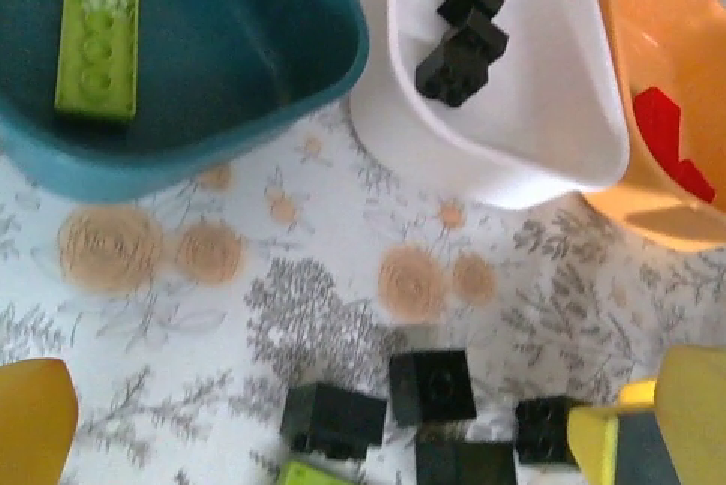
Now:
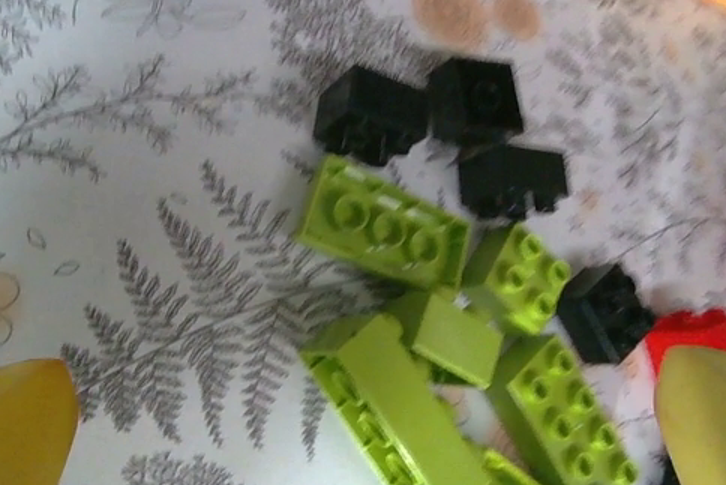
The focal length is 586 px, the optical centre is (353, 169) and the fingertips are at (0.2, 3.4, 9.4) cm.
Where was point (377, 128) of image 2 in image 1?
[336, 441]
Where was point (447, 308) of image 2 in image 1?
out of view
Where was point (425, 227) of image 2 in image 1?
out of view
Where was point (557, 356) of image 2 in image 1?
out of view
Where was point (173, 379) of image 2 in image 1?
out of view
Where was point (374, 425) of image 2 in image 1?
out of view
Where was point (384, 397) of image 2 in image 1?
out of view
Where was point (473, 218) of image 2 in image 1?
out of view
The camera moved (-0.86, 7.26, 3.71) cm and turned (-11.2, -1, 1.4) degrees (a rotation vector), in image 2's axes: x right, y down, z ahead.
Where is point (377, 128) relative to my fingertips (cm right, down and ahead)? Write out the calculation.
Same point in image 1: (336, 441)
Lens distortion: small
Without the rotation = (336, 441) rotated by (11.2, 1, -1.4) degrees = (352, 312)
Parallax in y = 312 - 128 = 184 px
Pixels from centre = 312 - 169 = 143 px
Depth = (focal length * move down - pixels from centre * move ahead) / parallax = (586 * 7.26 - 143 * 3.71) / 184 = (4254.36 - 530.53) / 184 = 3723.83 / 184 = 20.2 cm
Right of the camera = (x - centre x) * depth / focal length = (377 - 353) * 20.2 / 586 = 0.8 cm
Down from the camera = (y - centre y) * depth / focal length = (128 - 169) * 20.2 / 586 = -1.4 cm
From the fingertips = (right, down, depth) - fingertips = (0.8, -1.4, 20.2) - (0.2, 3.4, 9.4) = (0.6, -4.8, 10.8) cm
Between the fingers? no
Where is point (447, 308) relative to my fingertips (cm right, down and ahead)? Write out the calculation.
Same point in image 1: out of view, so can't triangulate
Depth ~ 19.0 cm
Right of the camera = (x - centre x) * depth / focal length = (447 - 353) * 19.0 / 586 = 3.0 cm
Down from the camera = (y - centre y) * depth / focal length = (308 - 169) * 19.0 / 586 = 4.5 cm
From the fingertips = (right, down, depth) - fingertips = (3.0, 4.5, 19.0) - (0.2, 3.4, 9.4) = (2.8, 1.1, 9.6) cm
Between the fingers? no
